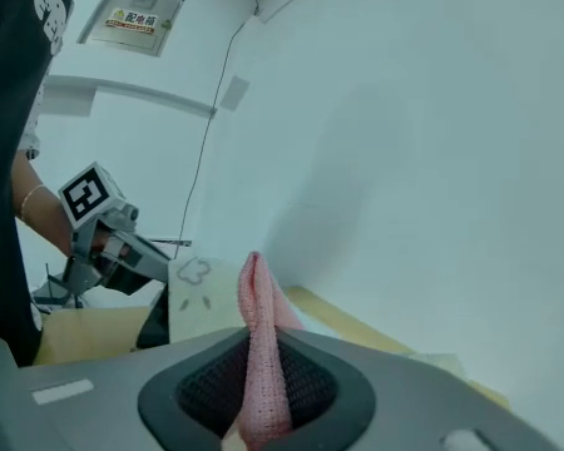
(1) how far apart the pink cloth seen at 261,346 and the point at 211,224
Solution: 1034 mm
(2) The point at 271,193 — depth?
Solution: 711 mm
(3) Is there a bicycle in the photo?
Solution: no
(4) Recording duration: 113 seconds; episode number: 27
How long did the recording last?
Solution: 113 seconds
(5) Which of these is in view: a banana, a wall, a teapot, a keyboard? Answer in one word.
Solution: wall
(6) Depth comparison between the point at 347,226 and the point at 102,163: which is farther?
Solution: the point at 102,163
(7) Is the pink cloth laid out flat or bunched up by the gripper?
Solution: bunched up
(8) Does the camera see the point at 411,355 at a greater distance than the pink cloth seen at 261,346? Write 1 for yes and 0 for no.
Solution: 1
